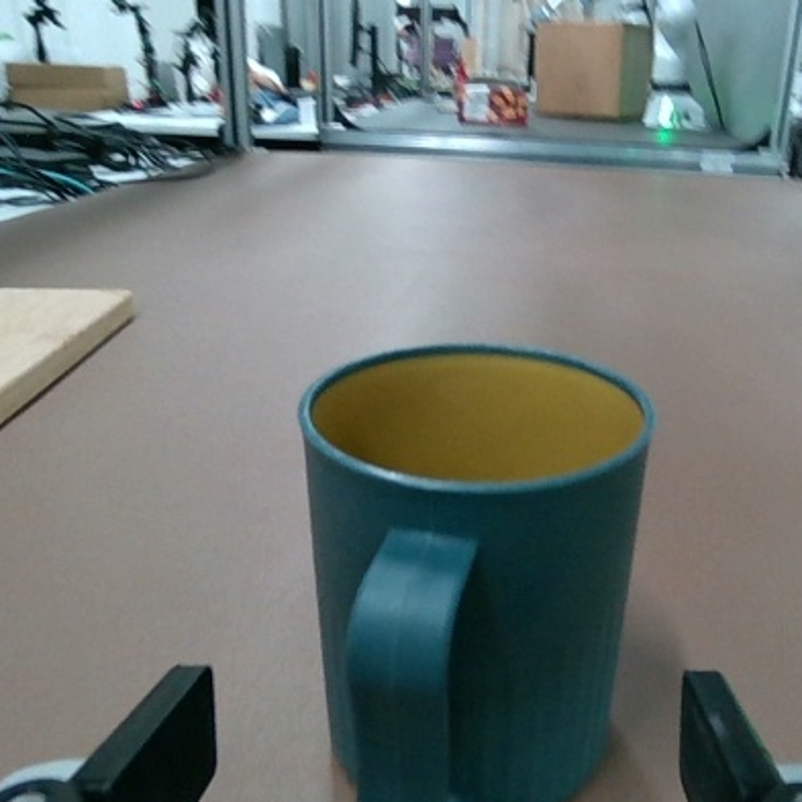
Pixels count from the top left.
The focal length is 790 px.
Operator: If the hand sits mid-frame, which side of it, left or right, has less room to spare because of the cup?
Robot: Right.
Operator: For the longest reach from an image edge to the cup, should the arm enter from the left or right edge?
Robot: Left.
